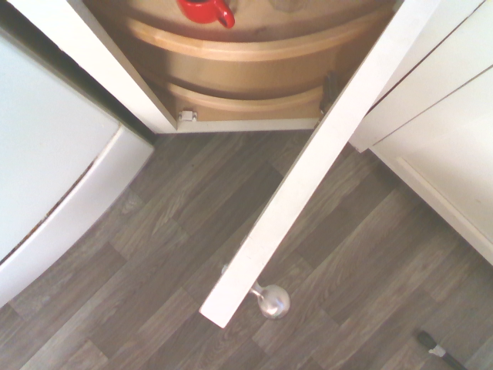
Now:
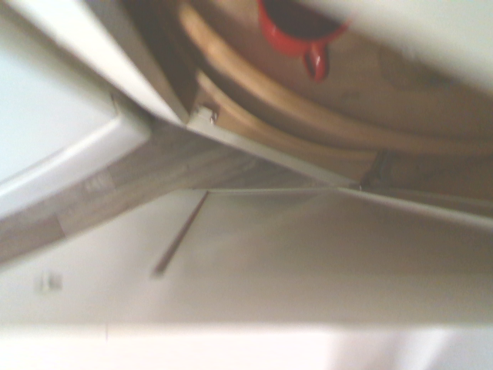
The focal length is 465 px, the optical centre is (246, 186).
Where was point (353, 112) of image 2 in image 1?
[267, 40]
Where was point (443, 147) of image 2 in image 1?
[336, 36]
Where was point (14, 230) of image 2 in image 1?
[81, 268]
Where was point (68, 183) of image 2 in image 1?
[107, 207]
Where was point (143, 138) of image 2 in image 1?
[149, 152]
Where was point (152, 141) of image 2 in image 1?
[158, 157]
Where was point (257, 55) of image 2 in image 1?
[188, 30]
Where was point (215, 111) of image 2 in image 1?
[194, 111]
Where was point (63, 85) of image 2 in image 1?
[73, 94]
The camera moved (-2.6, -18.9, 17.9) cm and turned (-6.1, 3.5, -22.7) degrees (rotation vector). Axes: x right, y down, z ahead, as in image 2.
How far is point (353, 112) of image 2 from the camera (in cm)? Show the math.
Match in image 1: (267, 40)
Lens distortion: small
Corrected for the turn = (267, 40) rotated by (6.1, -3.5, 22.7) degrees = (306, 0)
Disparity in y = 0 - 112 = -112 px
Pixels from centre = 0 - 186 = -186 px
Depth = (focal length * move down - pixels from centre * move ahead) / disparity = (465 * (-18.9) - (-186) * 17.9) / (-112) = (-8788.5 - (-3329.4)) / (-112) = -5459.1 / (-112) = 48.7 cm
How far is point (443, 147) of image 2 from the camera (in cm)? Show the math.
Match in image 1: (336, 36)
Lens distortion: small
Corrected for the turn = (336, 36) rotated by (6.1, -3.5, 22.7) degrees = (372, 26)
Disparity in y = 26 - 147 = -121 px
Pixels from centre = 26 - 186 = -160 px
Depth = (focal length * move down - pixels from centre * move ahead) / disparity = (465 * (-18.9) - (-160) * 17.9) / (-121) = (-8788.5 - (-2864)) / (-121) = -5924.5 / (-121) = 49.0 cm
